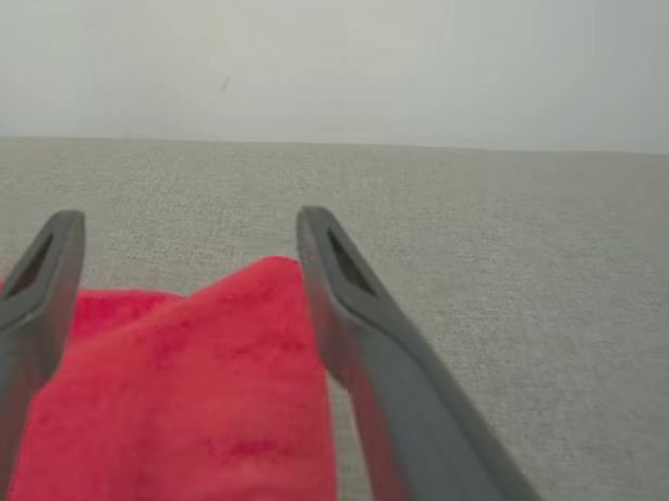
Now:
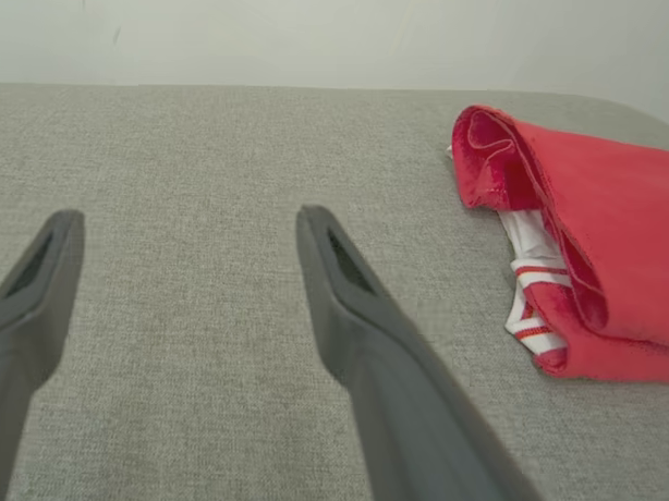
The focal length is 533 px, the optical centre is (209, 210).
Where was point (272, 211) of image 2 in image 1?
[430, 315]
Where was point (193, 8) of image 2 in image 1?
[309, 57]
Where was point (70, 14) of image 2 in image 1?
[182, 65]
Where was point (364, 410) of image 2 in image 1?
on the gripper
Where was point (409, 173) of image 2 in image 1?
[583, 269]
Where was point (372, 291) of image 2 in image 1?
on the gripper
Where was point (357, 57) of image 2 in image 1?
[487, 106]
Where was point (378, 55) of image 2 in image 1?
[511, 103]
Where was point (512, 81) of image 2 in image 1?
[668, 132]
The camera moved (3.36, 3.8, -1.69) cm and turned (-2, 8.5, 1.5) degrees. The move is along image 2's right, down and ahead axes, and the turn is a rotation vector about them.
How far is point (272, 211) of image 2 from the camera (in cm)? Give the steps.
Match in image 1: (430, 315)
Lens distortion: small
Without the rotation = (430, 315) rotated by (2, -8.5, -1.5) degrees = (343, 287)
Parallax in y = 287 - 211 = 76 px
Pixels from centre = 287 - 210 = 77 px
Depth = (focal length × move down - pixels from centre × move ahead) / parallax = (533 × 3.8 - 77 × (-1.69)) / 76 = (2025.4 - (-130.13)) / 76 = 2155.53 / 76 = 28.4 cm
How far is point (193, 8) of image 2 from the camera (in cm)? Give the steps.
Match in image 1: (309, 57)
Lens distortion: small
Without the rotation = (309, 57) rotated by (2, -8.5, -1.5) degrees = (225, 38)
Parallax in x = 225 - 193 = 32 px
Pixels from centre = 225 - 209 = 16 px
Depth = (focal length × move right - pixels from centre × move ahead) / parallax = (533 × 3.36 - 16 × (-1.69)) / 32 = (1790.88 - (-27.04)) / 32 = 1817.92 / 32 = 56.8 cm
